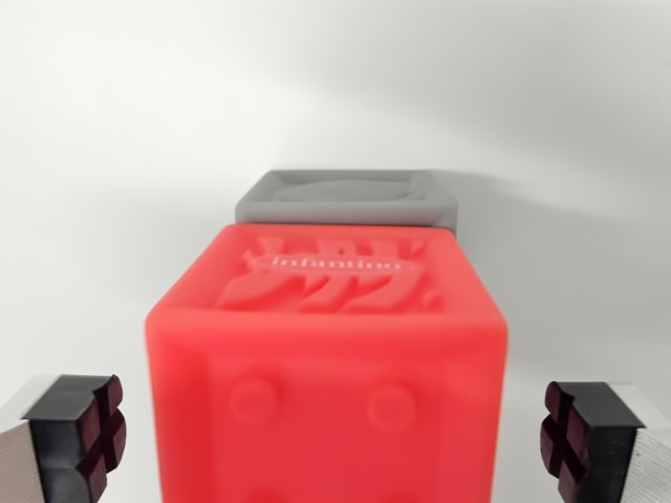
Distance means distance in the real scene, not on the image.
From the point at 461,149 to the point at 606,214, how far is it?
2.12 inches

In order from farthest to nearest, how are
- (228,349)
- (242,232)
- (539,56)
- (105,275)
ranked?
1. (105,275)
2. (539,56)
3. (242,232)
4. (228,349)

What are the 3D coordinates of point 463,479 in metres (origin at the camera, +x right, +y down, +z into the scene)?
(0.020, 0.037, 0.087)

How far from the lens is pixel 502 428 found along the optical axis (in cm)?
20.3

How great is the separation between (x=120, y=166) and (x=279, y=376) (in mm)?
124

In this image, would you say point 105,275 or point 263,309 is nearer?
point 263,309

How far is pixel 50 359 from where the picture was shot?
197 mm

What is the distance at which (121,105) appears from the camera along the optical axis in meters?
0.171

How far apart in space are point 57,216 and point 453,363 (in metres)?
0.155

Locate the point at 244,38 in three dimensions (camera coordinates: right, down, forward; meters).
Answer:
(-0.030, -0.066, 0.165)

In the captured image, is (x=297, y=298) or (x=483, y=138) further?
(x=483, y=138)

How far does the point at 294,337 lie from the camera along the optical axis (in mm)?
81

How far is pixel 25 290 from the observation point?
190mm

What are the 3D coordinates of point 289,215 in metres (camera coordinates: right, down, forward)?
(-0.013, -0.009, 0.129)

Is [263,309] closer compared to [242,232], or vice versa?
[263,309]

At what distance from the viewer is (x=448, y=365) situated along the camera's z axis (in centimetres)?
8.1

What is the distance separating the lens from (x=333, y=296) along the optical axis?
0.296 ft

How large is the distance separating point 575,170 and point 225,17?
0.397 feet

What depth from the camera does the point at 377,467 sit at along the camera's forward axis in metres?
0.086

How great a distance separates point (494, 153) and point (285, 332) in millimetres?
119

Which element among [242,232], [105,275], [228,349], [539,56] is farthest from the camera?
[105,275]

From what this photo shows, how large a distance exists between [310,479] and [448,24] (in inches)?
5.36

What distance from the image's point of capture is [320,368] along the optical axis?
0.268 ft
